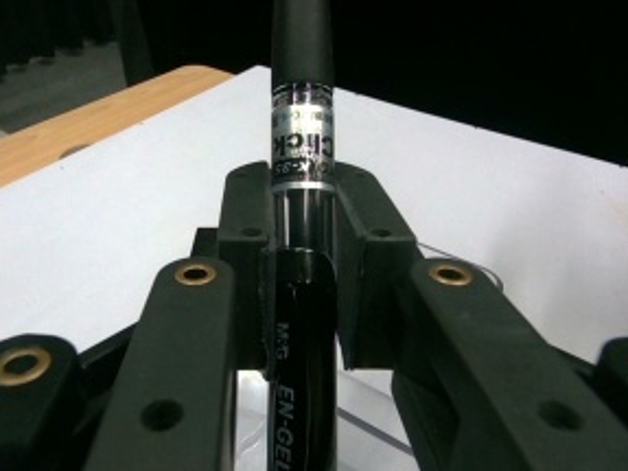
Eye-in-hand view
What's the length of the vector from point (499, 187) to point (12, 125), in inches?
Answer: 73.6in
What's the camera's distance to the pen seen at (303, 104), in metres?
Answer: 0.102m
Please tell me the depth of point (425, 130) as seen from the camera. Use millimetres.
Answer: 462mm
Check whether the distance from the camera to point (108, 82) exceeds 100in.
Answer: No
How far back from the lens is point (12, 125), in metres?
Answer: 1.684m
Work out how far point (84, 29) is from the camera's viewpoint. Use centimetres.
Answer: 231.7cm
